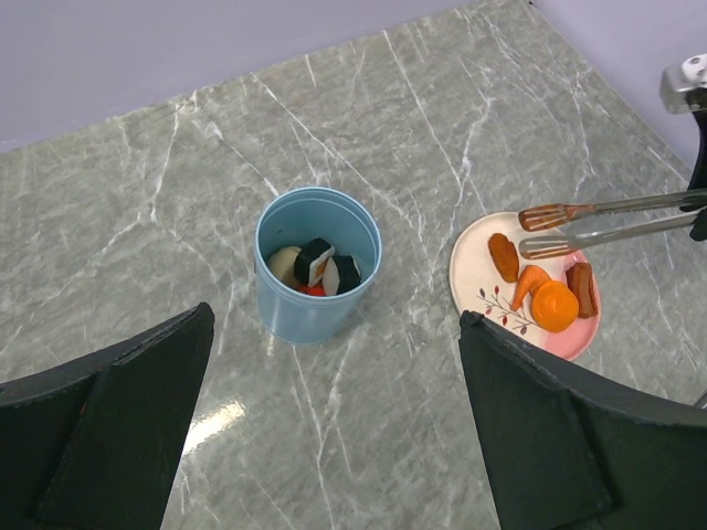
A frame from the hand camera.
Input: check: width of the orange round seen at [556, 306] < 10 centimeters?
Output: yes
Input: I want to know how far the orange round seen at [556, 306] is from the camera. Use centimeters. Answer in a sentence.
Output: Relative to the camera, the orange round seen at [556, 306] sits at a depth of 51.6 centimeters.
